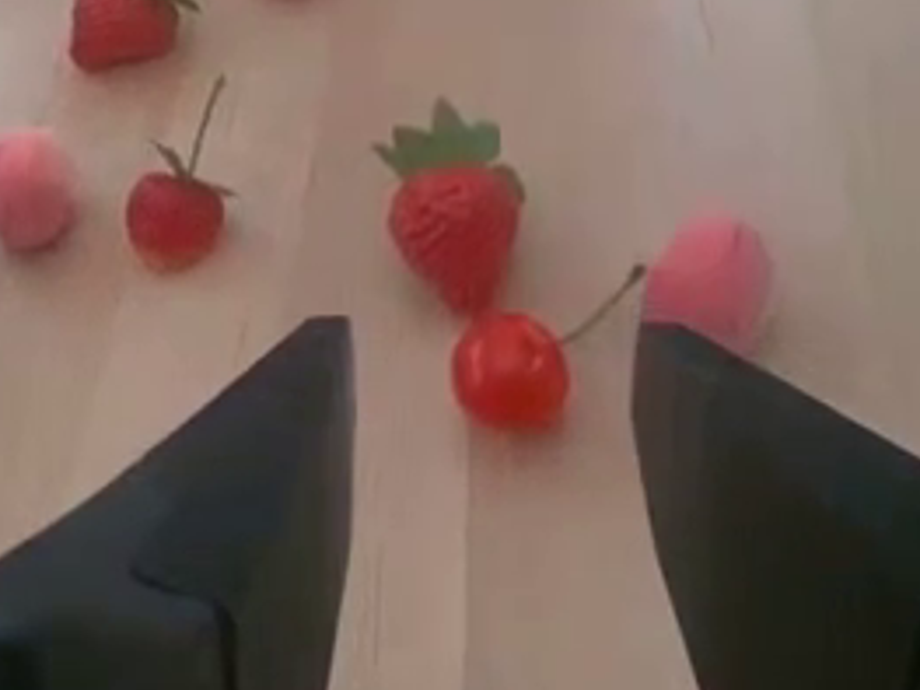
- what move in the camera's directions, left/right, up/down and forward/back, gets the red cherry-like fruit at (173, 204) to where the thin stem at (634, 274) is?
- 0.118 meters right, 0.017 meters down, 0.024 meters back.
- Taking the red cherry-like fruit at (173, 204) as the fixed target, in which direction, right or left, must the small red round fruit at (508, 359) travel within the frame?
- Left.
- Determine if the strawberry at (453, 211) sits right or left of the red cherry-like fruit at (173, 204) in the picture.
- Right.
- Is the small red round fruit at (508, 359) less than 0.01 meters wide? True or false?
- False.
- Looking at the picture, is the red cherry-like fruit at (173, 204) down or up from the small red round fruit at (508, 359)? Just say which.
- Up.
